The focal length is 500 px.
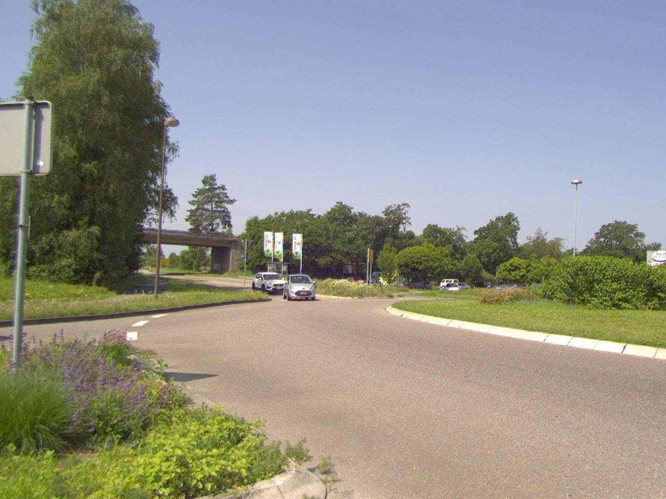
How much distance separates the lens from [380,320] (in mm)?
12656

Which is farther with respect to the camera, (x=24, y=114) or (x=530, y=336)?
(x=530, y=336)

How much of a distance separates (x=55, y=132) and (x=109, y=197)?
5345 millimetres

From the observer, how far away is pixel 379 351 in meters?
8.46

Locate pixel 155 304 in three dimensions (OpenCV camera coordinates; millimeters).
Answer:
(-6012, 1822, 17196)

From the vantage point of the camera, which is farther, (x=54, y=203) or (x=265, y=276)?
(x=265, y=276)

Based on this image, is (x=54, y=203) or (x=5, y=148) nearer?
(x=5, y=148)

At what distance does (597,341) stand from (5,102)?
9.75 metres

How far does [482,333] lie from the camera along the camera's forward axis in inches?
413

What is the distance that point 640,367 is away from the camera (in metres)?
7.09

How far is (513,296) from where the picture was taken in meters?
17.6

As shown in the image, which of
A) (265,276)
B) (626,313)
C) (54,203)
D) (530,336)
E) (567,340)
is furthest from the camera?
(265,276)

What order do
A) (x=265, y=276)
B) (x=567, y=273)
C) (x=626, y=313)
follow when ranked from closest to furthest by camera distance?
(x=626, y=313) → (x=567, y=273) → (x=265, y=276)

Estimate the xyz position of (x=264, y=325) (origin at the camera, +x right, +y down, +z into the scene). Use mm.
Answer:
(-1639, 1751, 12011)

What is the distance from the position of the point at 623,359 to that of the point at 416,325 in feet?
15.7

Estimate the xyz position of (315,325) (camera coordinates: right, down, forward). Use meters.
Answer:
(-0.41, 1.72, 11.67)

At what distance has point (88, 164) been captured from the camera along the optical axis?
2870 cm

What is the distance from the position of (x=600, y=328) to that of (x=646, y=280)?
823 centimetres

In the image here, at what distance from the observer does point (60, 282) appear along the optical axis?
25824 millimetres

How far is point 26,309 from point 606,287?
56.3ft

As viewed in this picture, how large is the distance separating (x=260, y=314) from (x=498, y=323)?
6831 mm

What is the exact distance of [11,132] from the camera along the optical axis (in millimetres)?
5528

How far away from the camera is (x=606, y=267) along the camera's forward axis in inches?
651
